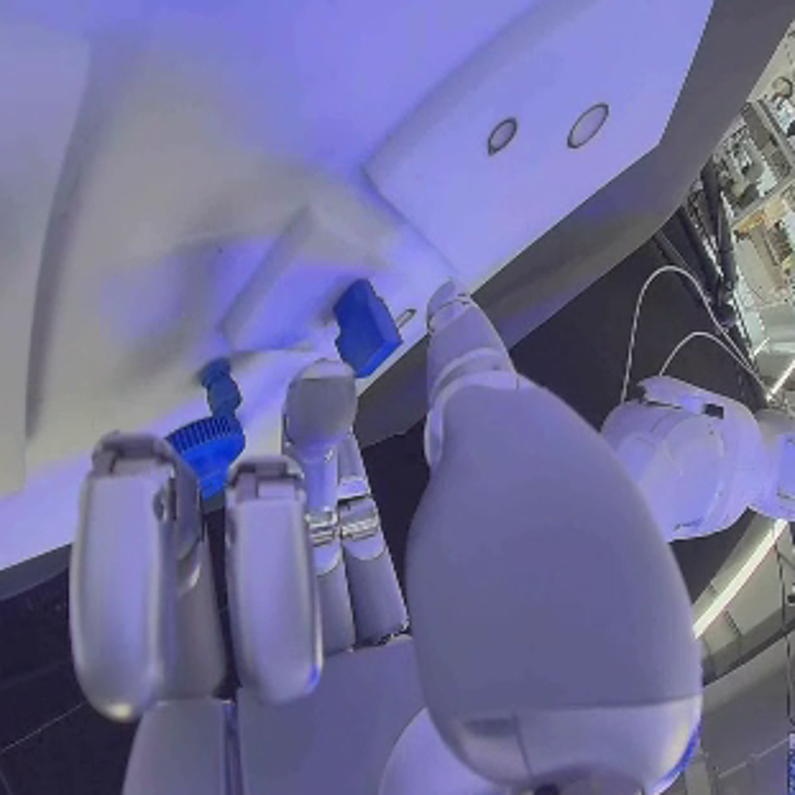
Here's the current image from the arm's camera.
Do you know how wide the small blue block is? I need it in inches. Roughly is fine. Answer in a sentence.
A gripper closing on the small blue block needs an opening of about 1 inch.
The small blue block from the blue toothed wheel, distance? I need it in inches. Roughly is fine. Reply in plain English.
Straight-line distance, the small blue block to the blue toothed wheel: 4 inches.
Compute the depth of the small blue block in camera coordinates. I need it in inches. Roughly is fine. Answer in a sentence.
The z-distance from the camera to the small blue block is 5 inches.
